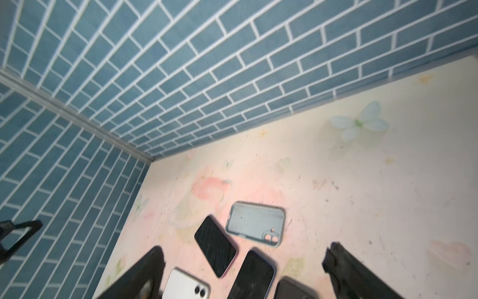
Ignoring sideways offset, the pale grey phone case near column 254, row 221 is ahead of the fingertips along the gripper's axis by 24 cm.
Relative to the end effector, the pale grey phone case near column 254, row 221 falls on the right.
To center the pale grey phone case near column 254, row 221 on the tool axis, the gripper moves 3 cm to the right and 23 cm down.
